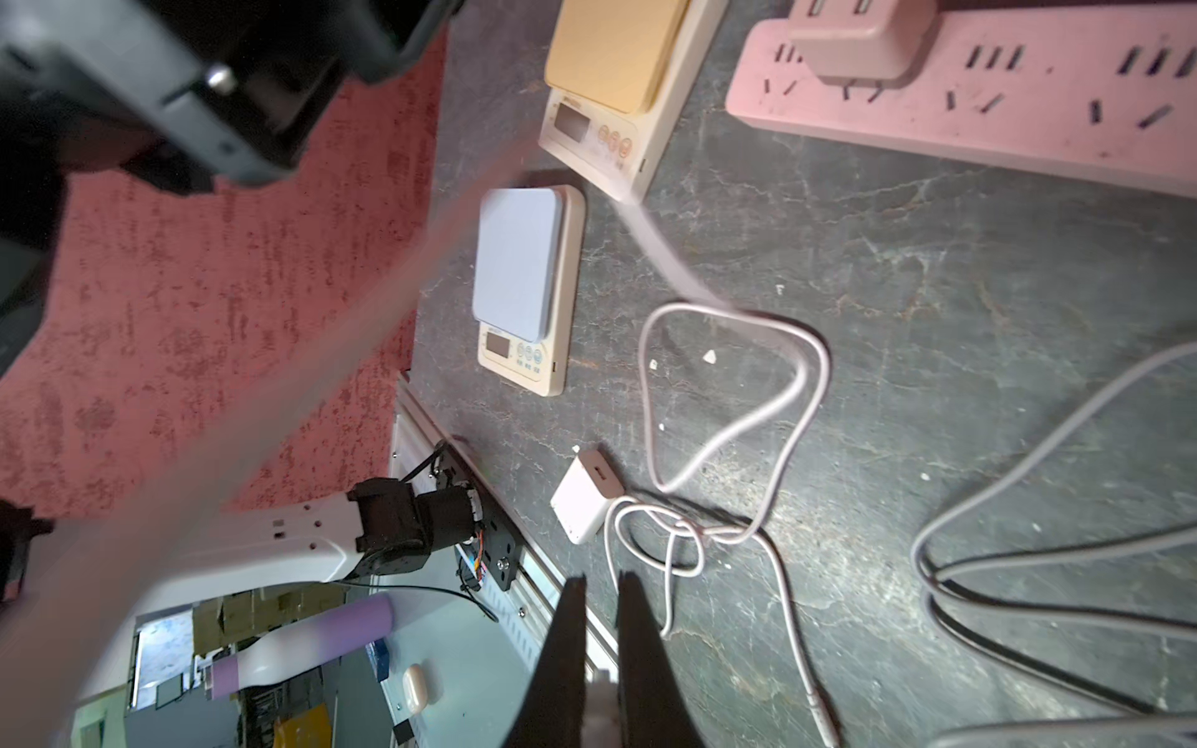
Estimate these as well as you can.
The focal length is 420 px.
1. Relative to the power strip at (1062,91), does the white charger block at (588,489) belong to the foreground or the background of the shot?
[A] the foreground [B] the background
B
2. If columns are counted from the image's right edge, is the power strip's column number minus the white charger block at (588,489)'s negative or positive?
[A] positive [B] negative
B
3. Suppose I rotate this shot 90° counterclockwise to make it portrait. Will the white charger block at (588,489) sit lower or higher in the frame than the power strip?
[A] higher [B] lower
B
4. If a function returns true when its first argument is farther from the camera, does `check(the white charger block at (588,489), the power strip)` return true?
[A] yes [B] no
A
